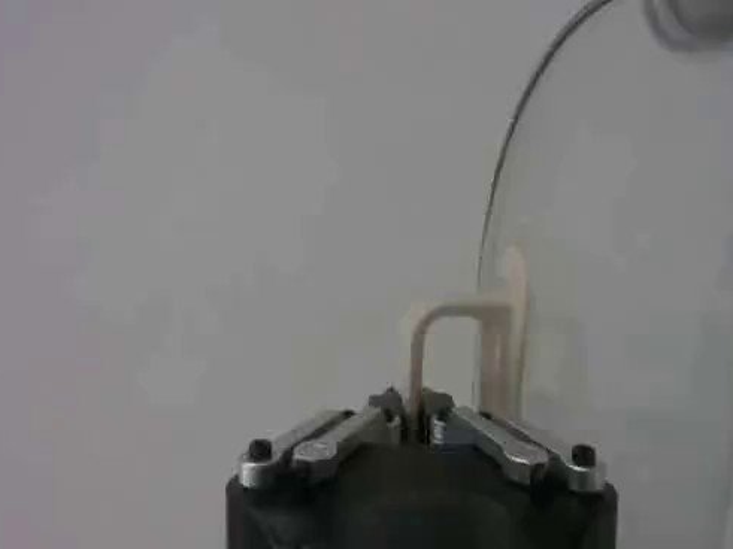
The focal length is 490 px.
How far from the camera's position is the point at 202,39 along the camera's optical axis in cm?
48.4

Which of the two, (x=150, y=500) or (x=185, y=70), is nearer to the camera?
(x=185, y=70)

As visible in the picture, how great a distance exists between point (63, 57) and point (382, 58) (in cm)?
32.2

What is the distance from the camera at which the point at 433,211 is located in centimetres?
49.3

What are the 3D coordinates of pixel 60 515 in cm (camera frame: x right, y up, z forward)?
(-37.8, -29.9, 61.8)

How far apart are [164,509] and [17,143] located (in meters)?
0.444

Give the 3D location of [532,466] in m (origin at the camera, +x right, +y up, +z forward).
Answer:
(0.044, -0.051, 0.128)

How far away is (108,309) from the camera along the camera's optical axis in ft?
1.820

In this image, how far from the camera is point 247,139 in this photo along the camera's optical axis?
500 mm

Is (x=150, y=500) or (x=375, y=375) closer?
(x=375, y=375)

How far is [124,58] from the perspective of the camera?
0.497 m

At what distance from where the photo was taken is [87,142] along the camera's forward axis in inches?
20.41

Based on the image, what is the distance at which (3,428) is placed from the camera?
0.603 metres

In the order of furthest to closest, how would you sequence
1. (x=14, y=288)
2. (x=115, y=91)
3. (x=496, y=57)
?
1. (x=14, y=288)
2. (x=115, y=91)
3. (x=496, y=57)

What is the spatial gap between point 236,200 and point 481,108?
0.262m

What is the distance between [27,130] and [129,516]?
458 millimetres

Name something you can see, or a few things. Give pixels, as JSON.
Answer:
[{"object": "cream bar handle", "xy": [471, 309]}]

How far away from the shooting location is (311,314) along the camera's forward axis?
52.8 cm
